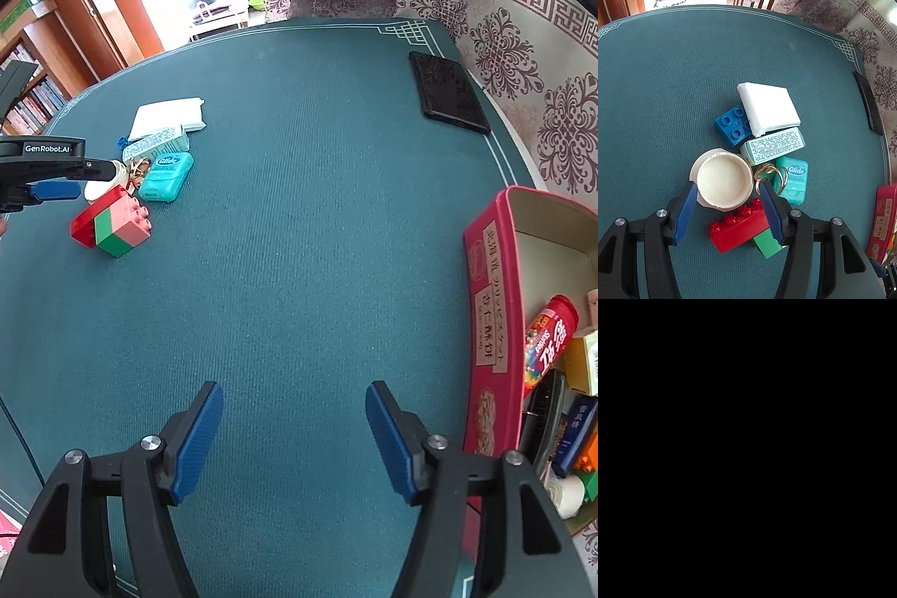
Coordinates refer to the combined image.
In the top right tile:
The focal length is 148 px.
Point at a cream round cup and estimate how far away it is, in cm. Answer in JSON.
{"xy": [725, 182], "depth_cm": 12.6}
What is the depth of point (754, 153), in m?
0.131
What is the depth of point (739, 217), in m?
0.120
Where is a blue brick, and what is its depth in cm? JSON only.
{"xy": [733, 128], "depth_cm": 14.1}
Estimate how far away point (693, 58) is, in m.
0.176
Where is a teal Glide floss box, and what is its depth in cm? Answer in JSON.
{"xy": [793, 182], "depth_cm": 14.0}
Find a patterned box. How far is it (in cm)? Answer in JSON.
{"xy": [774, 146], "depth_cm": 13.7}
